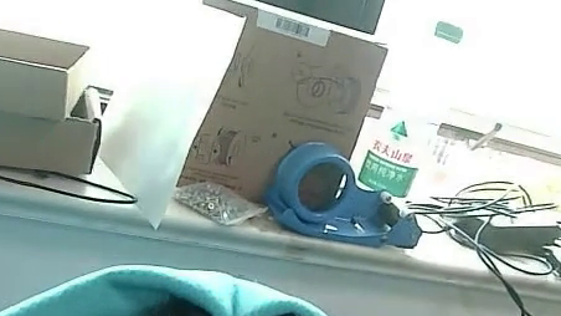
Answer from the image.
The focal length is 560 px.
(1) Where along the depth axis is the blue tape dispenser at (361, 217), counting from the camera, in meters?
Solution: 0.532m
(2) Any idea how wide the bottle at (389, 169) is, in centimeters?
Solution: 5.0cm
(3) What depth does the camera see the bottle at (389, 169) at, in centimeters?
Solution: 55.5cm
